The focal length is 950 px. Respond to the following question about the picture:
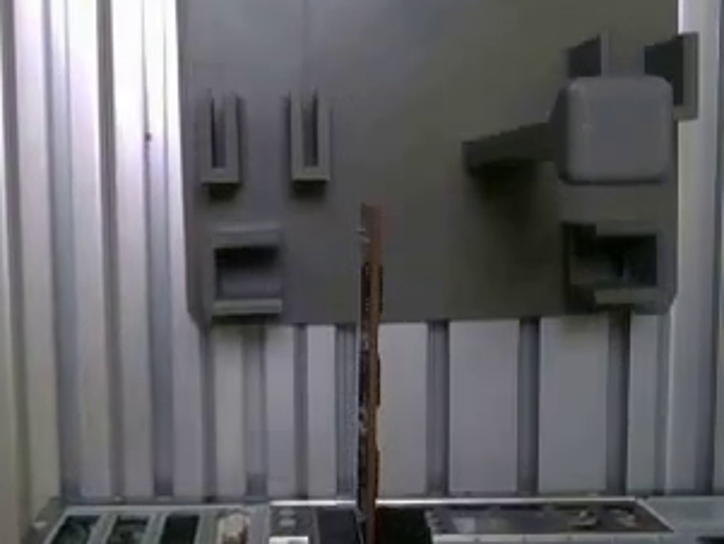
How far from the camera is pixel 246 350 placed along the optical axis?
40.2cm

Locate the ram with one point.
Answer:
[371, 352]

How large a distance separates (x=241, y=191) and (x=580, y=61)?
0.475 ft

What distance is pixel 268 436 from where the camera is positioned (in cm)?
40.5

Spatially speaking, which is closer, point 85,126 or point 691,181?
point 85,126

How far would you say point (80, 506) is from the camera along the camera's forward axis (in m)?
0.390

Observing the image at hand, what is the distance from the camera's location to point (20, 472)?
395 millimetres

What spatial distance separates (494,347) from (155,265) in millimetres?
148

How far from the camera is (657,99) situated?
265 mm

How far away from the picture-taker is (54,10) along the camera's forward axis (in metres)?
0.385

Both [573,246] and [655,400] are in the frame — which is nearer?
[573,246]

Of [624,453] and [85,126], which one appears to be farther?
[624,453]

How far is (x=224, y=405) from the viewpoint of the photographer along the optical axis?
1.321 ft

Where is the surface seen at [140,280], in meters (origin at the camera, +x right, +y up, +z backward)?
(-0.093, -0.004, -0.395)

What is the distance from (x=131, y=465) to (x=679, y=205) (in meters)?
0.259

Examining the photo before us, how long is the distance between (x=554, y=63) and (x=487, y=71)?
1.10 inches

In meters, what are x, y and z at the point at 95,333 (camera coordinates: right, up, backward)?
(-0.113, -0.026, -0.395)

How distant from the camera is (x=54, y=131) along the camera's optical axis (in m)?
0.389
